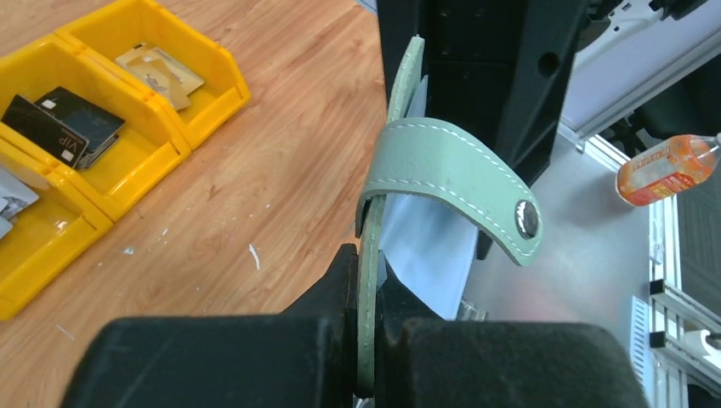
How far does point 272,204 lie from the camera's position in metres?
0.49

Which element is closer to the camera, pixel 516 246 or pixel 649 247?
pixel 516 246

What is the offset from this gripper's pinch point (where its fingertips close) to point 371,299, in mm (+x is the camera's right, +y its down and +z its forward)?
(2, 4, -60)

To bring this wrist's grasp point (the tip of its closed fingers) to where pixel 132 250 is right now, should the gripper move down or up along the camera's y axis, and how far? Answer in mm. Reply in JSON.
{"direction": "down", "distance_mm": 29}

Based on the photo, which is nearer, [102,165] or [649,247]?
[102,165]

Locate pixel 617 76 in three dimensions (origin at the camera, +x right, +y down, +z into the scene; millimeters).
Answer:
(489, -257, 708)

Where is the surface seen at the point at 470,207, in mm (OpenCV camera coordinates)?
(23, 0, 81)

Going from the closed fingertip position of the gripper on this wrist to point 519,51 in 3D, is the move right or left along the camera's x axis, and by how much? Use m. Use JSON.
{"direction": "right", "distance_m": 0.060}

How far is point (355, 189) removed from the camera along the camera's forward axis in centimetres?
54.7

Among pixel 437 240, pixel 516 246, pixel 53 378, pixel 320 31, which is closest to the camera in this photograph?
pixel 516 246

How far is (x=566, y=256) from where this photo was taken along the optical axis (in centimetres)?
65.0

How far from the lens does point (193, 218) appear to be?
1.457 ft

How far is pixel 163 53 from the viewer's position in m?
0.51

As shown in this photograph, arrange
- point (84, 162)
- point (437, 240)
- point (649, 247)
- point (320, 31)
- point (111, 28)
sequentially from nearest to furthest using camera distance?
point (437, 240) → point (84, 162) → point (111, 28) → point (320, 31) → point (649, 247)

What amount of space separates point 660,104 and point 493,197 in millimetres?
2437

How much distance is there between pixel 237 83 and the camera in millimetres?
489

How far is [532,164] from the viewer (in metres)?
0.18

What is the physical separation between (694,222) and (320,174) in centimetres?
297.3

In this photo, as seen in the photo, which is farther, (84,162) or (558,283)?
(558,283)

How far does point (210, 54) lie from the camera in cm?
47.5

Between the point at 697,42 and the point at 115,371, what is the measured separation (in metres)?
0.87

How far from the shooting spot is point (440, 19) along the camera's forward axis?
167 mm

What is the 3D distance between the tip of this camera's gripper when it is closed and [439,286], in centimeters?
3.5

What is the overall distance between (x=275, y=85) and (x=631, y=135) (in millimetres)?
2360

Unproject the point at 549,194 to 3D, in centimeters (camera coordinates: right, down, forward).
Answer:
(35.2, -2.6, 70.4)

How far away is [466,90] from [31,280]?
40.9 centimetres

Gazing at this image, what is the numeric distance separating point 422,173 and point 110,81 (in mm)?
451
